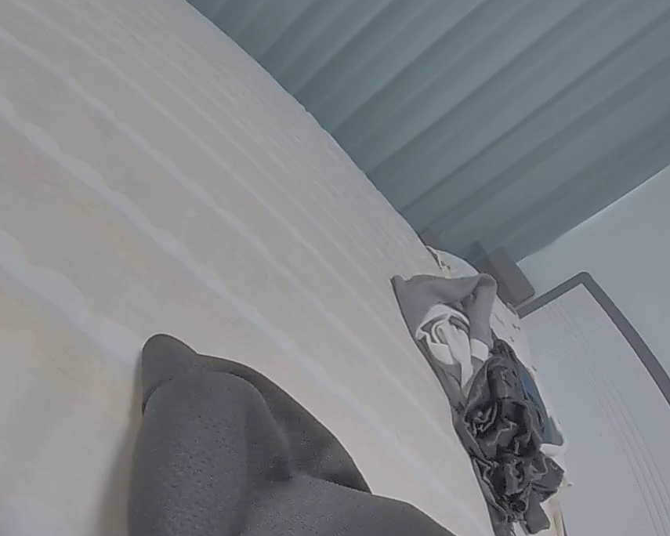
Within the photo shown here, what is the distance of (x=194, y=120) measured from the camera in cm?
34.7

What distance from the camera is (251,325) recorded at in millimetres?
209

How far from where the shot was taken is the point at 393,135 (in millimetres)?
1601

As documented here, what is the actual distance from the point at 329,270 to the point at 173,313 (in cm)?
22.9

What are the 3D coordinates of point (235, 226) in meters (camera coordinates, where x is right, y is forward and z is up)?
(-0.064, 0.271, 0.029)

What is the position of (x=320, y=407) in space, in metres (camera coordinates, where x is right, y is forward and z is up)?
(-0.006, 0.220, -0.076)

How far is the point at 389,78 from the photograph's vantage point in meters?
1.499

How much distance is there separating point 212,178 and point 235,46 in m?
0.902

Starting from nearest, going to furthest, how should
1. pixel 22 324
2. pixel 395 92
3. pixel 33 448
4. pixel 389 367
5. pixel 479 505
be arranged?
1. pixel 33 448
2. pixel 22 324
3. pixel 389 367
4. pixel 479 505
5. pixel 395 92

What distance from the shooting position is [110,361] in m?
0.118

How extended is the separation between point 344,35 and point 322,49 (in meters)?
0.090

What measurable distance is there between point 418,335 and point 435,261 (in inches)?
34.50

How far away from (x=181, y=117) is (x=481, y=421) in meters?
0.444

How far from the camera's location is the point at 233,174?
0.333 meters

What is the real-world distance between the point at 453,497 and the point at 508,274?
152.6 cm

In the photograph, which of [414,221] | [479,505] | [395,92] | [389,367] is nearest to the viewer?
[389,367]

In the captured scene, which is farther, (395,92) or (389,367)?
(395,92)

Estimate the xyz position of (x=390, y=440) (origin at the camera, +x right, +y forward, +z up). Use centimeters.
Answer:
(4.4, 28.0, -11.7)

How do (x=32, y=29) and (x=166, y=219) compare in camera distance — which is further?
(x=32, y=29)

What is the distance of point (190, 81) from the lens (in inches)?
16.94

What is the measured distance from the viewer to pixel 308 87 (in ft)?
4.885

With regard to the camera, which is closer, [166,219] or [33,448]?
[33,448]

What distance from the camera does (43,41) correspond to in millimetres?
228
